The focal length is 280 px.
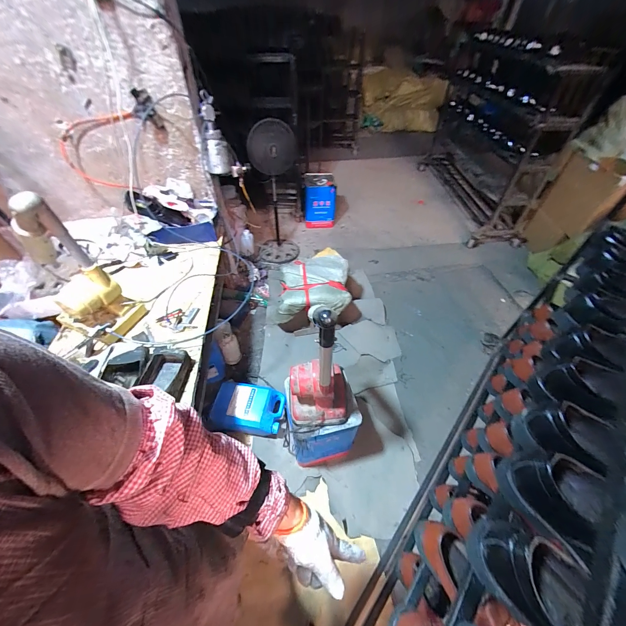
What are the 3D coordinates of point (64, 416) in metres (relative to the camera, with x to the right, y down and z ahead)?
(-0.167, 0.070, 0.187)

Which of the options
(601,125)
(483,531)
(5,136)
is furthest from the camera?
(601,125)

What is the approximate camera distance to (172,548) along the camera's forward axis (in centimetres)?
37.5

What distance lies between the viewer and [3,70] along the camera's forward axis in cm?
94.5

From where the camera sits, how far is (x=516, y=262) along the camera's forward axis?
6.253ft

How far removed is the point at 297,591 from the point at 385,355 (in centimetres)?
100.2

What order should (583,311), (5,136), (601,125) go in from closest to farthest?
(583,311) < (5,136) < (601,125)

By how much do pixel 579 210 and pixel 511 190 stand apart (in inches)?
15.38

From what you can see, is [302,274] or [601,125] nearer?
[302,274]

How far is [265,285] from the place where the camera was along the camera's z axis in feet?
5.590

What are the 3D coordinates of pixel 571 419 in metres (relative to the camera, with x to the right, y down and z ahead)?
(0.417, 0.172, 0.448)

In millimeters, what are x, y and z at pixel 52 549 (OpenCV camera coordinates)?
(-174, 158, 186)

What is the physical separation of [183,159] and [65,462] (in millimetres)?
1318

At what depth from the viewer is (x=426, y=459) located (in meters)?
1.161

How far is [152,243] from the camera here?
1209mm

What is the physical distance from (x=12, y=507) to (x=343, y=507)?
3.751ft

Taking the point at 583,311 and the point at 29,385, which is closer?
the point at 29,385

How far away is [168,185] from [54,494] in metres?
1.335

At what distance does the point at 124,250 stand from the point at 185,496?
3.787 feet

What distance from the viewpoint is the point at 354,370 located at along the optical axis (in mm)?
1436

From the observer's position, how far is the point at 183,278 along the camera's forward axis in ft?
3.667

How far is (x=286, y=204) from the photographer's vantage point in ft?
7.160

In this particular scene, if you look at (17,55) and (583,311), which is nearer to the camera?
(583,311)
